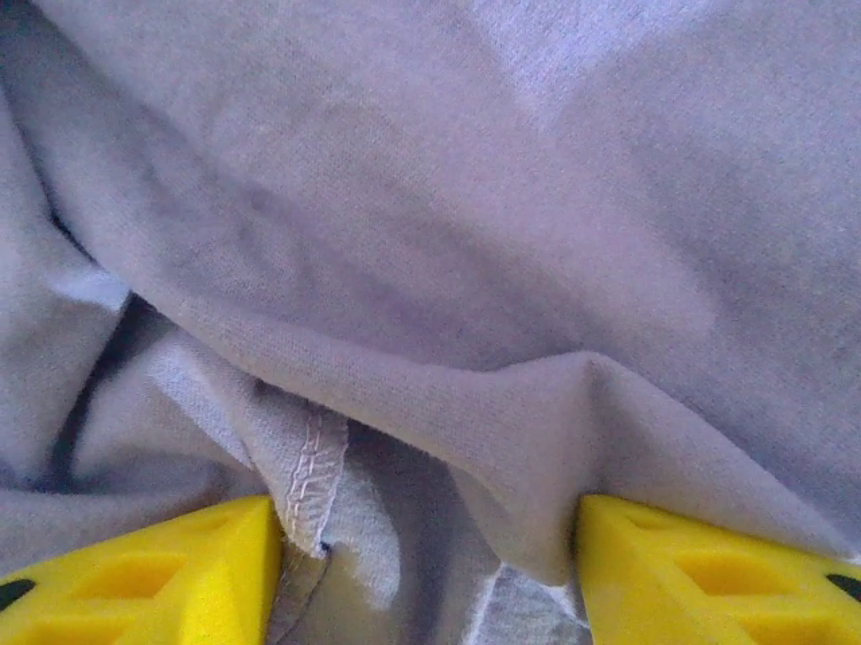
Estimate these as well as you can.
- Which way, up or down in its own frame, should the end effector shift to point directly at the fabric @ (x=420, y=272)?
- Go up.
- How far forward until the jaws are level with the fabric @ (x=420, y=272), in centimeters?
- About 2 centimeters, forward only.
